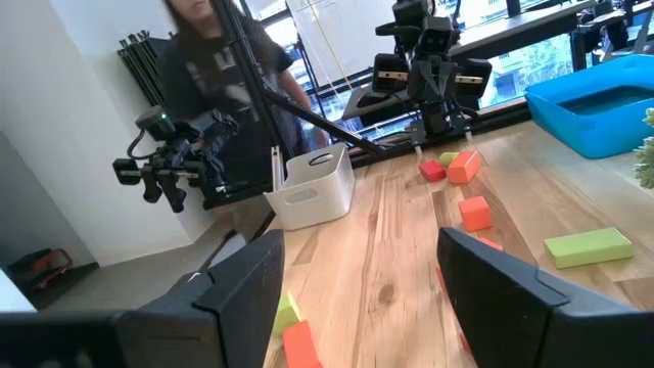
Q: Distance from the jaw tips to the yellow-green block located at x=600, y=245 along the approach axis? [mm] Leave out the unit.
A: 164
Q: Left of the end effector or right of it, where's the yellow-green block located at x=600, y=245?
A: right
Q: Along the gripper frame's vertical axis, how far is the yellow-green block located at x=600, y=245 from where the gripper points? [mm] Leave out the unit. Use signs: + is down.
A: 101
